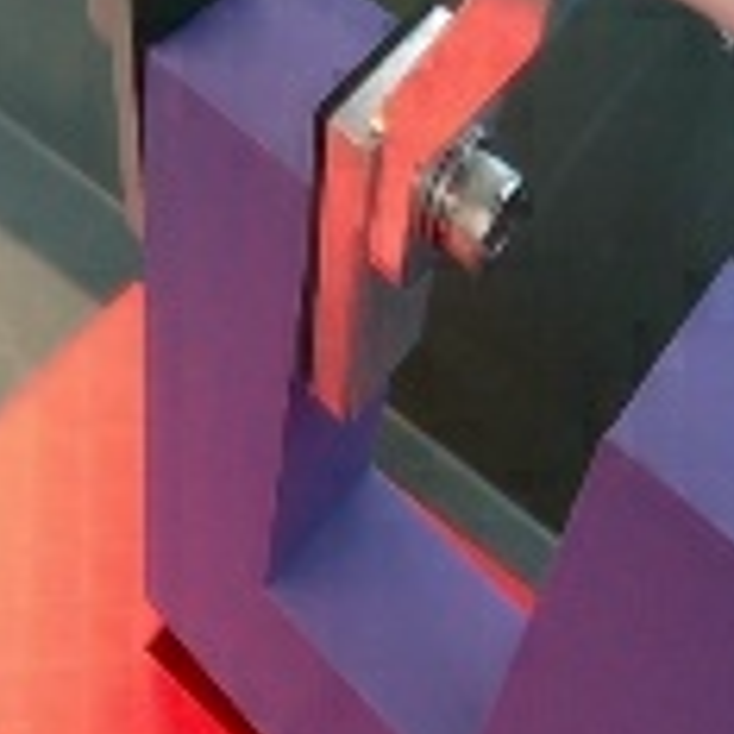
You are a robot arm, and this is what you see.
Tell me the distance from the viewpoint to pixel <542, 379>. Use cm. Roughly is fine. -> Roughly 29 centimeters.
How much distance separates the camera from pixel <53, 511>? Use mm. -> Maybe 221 millimeters.
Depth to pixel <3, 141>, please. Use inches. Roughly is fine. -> The camera is 15 inches from pixel <3, 141>.
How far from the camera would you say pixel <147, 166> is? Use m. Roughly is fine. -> Maybe 0.14 meters.
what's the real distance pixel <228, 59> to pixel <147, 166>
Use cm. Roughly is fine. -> 2 centimeters or so.
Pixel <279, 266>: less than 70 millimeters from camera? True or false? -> False
